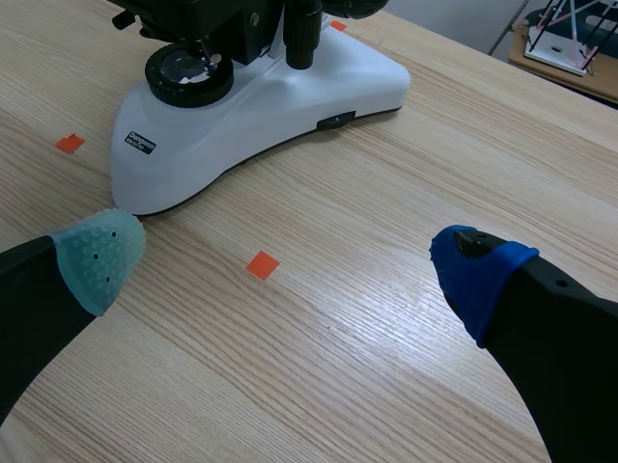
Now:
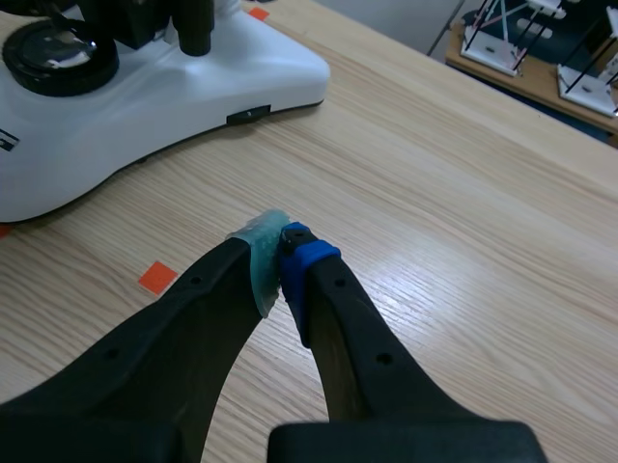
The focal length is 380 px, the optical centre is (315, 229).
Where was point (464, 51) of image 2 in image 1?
[529, 52]
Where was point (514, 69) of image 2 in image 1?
[583, 69]
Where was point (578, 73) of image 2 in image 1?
out of view
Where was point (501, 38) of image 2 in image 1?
[569, 37]
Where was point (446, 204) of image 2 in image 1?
[525, 204]
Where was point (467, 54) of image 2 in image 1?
[532, 55]
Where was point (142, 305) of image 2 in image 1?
[251, 289]
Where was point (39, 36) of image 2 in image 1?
[173, 56]
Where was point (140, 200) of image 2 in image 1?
[243, 197]
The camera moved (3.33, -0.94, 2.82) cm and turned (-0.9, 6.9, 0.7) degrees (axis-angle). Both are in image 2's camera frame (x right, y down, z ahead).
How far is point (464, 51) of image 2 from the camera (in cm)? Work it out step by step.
In image 1: (529, 52)
Lens distortion: small
Without the rotation = (529, 52) rotated by (0.9, -6.9, -0.7) degrees = (472, 53)
Disparity in x = 472 - 464 = 8 px, too small to triangulate
Depth ≈ 101.4 cm
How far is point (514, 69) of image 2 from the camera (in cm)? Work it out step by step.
In image 1: (583, 69)
Lens distortion: small
Without the rotation = (583, 69) rotated by (0.9, -6.9, -0.7) degrees = (519, 71)
Disparity in x = 519 - 514 = 5 px, too small to triangulate
Depth ≈ 100.9 cm
